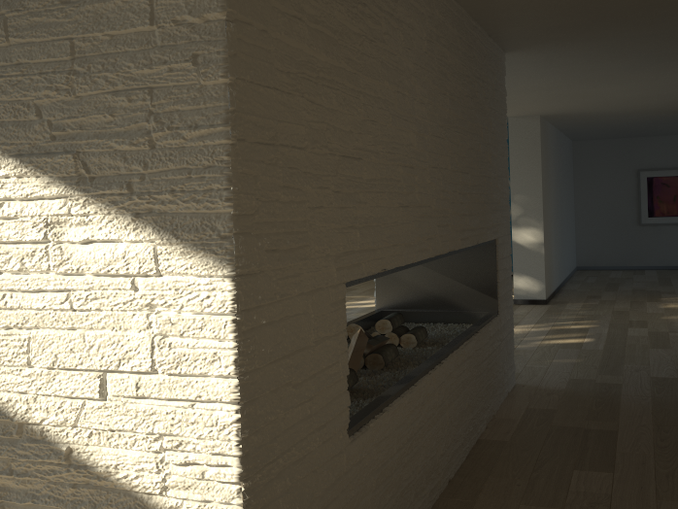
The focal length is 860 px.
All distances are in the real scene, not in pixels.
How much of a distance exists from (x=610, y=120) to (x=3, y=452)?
920 cm

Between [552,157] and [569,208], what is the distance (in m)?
2.46

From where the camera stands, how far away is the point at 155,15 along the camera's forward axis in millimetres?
1656

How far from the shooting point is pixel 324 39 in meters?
2.12

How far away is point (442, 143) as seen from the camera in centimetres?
341

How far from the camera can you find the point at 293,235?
191cm

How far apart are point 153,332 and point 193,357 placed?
0.10m

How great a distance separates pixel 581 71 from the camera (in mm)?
5984

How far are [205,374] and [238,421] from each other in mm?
110

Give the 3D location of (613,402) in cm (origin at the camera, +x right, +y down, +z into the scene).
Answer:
(144, 78, 468)

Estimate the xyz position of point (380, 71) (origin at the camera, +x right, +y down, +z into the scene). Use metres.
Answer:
(0.12, -0.55, 2.58)

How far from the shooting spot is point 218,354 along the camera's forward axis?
5.44 ft

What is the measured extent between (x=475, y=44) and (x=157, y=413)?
2.95m

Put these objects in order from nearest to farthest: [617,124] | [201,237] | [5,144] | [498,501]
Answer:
1. [201,237]
2. [5,144]
3. [498,501]
4. [617,124]

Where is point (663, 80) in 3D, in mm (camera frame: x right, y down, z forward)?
(2449, -1321, 6628)

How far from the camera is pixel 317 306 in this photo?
205cm

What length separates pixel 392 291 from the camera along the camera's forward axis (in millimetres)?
4888

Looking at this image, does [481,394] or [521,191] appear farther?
[521,191]

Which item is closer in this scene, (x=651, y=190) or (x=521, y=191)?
(x=521, y=191)

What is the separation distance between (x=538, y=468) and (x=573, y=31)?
2282 millimetres

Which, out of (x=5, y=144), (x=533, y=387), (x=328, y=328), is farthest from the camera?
(x=533, y=387)

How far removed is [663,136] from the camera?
12793 mm

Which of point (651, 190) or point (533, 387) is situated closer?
point (533, 387)
